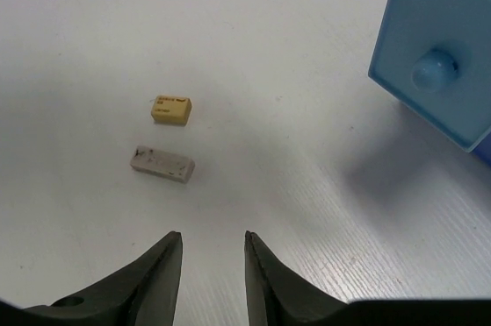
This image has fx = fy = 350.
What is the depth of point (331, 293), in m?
0.243
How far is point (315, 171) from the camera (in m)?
0.280
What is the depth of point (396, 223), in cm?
25.3
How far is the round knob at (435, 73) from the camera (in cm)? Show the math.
Physical size: about 1.7 cm
Opposite edges: (423, 56), (444, 87)
Apparent size = sqrt((444 - 423)^2 + (87 - 56)^2) = 37 px
Depth = focal length * physical size / apparent size = 350 * 1.7 / 37 = 16.1 cm
